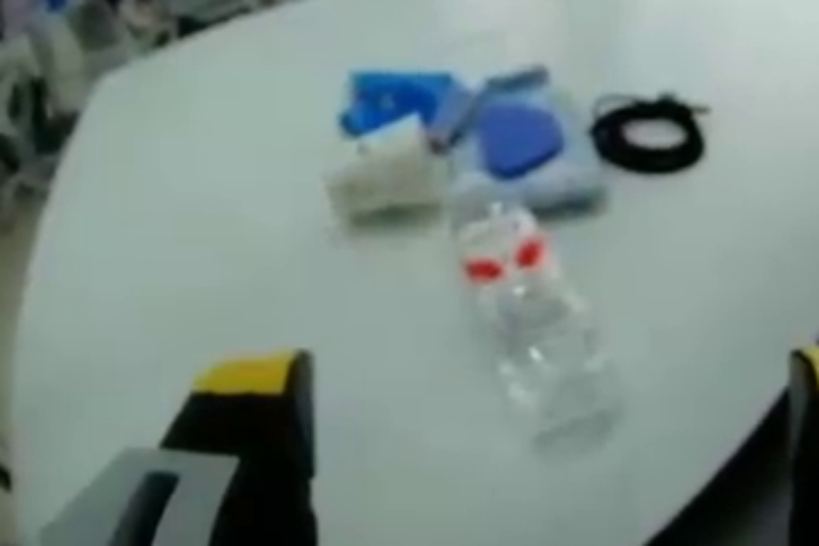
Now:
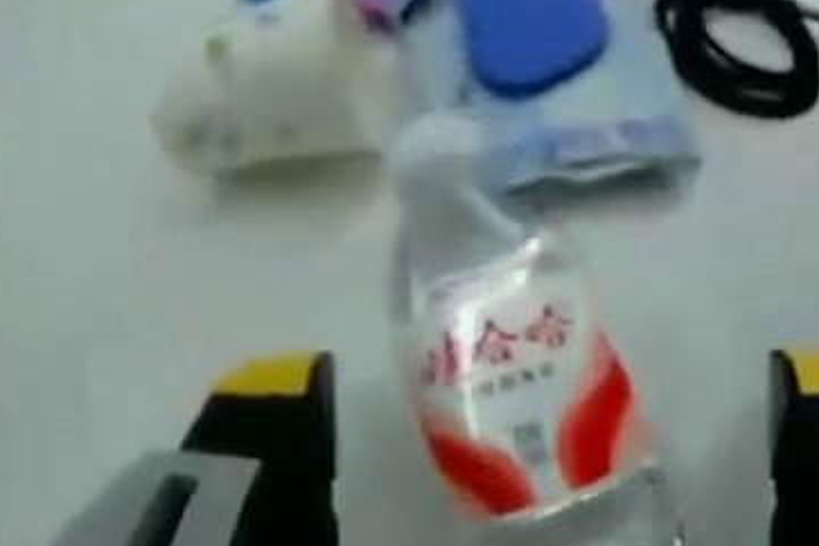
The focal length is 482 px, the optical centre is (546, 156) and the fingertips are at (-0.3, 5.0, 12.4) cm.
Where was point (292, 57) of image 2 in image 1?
[404, 154]
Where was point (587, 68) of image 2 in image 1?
[549, 159]
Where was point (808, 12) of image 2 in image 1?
[699, 109]
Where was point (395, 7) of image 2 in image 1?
[445, 138]
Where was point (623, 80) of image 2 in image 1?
[569, 163]
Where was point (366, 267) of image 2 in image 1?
[436, 259]
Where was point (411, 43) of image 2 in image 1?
[455, 155]
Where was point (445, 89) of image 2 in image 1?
[474, 175]
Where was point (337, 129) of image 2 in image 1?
[422, 192]
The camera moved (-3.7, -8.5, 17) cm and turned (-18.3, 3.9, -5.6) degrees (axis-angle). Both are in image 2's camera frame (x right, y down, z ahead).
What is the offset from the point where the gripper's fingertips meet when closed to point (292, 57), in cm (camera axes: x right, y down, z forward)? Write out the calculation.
In image 1: (404, 154)
Lens distortion: too large to triangulate
Estimated depth: about 13.4 cm
Right of the camera: about -8.0 cm
Down from the camera: about -3.1 cm
From the fingertips = (right, down, depth) - fingertips = (-8.0, -3.1, 13.4) - (-0.3, 5.0, 12.4) = (-7.7, -8.1, 1.0) cm
Between the fingers? no
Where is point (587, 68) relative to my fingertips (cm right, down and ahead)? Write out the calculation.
In image 1: (549, 159)
Lens distortion: small
Without the rotation = (549, 159) rotated by (18.3, -3.9, 5.6) degrees = (523, -1)
Parallax in y = -1 - 68 = -69 px
Pixels from centre = -1 - 156 = -157 px
Depth = (focal length * move down - pixels from centre * move ahead) / parallax = (482 * (-8.5) - (-157) * 17) / (-69) = (-4097 - (-2669)) / (-69) = -1428 / (-69) = 20.7 cm
Right of the camera = (x - centre x) * depth / focal length = (587 - 546) * 20.7 / 482 = 1.8 cm
Down from the camera = (y - centre y) * depth / focal length = (68 - 156) * 20.7 / 482 = -3.8 cm
From the fingertips = (right, down, depth) - fingertips = (1.8, -3.8, 20.7) - (-0.3, 5.0, 12.4) = (2.1, -8.8, 8.3) cm
Between the fingers? no
